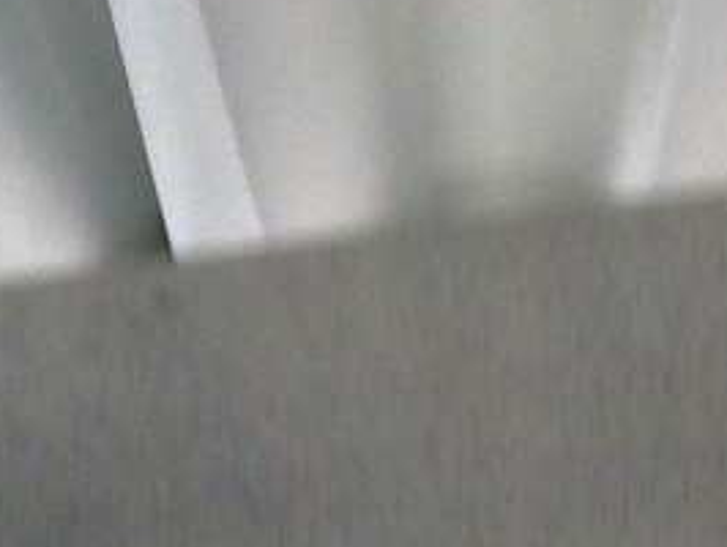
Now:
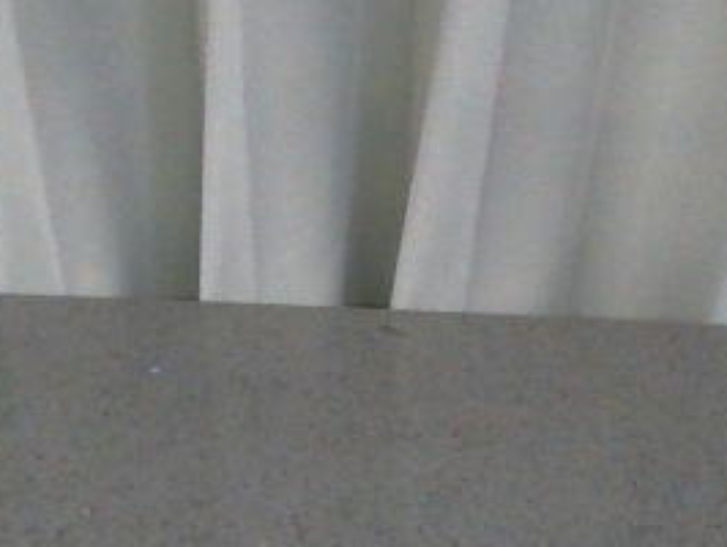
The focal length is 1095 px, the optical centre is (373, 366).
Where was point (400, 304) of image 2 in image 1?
[182, 253]
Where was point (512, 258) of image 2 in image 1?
[314, 164]
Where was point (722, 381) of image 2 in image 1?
[618, 313]
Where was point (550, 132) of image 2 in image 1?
[318, 6]
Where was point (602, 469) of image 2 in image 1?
[440, 524]
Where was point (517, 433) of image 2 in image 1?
[328, 471]
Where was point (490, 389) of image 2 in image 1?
[297, 387]
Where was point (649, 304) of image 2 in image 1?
[523, 177]
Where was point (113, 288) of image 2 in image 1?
out of view
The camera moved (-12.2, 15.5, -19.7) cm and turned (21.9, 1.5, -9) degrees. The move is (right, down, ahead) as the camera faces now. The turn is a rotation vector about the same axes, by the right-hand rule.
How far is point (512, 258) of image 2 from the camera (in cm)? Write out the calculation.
Same point in image 1: (314, 164)
Lens distortion: small
With the camera's turn undone = (314, 164) rotated by (-21.9, -1.5, 9) degrees = (284, 577)
Shift in y = 577 - 258 = 319 px
Pixels from centre = 577 - 366 = 211 px
Depth = (focal length × move down - pixels from centre × move ahead) / shift = (1095 × 15.5 - 211 × (-19.7)) / 319 = (16972.5 - (-4156.7)) / 319 = 21129.2 / 319 = 66.2 cm
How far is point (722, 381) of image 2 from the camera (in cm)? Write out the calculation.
Same point in image 1: (618, 313)
Lens distortion: small
With the camera's turn undone = (618, 313) rotated by (-21.9, -1.5, 9) degrees = (574, 784)
Shift in y = 784 - 381 = 403 px
Pixels from centre = 784 - 366 = 418 px
Depth = (focal length × move down - pixels from centre × move ahead) / shift = (1095 × 15.5 - 418 × (-19.7)) / 403 = (16972.5 - (-8234.6)) / 403 = 25207.1 / 403 = 62.5 cm
